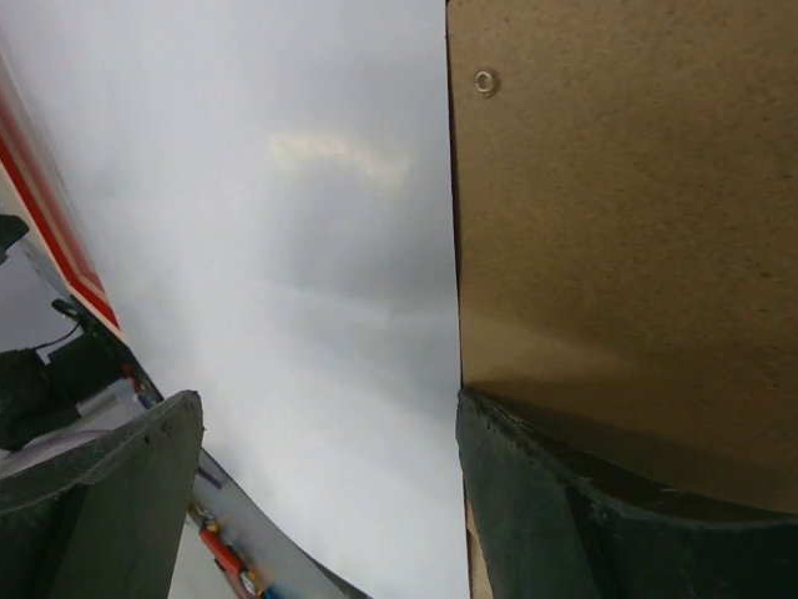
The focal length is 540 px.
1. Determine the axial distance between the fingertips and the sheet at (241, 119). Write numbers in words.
seven centimetres
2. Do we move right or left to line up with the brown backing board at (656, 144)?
right
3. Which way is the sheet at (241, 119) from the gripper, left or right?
left
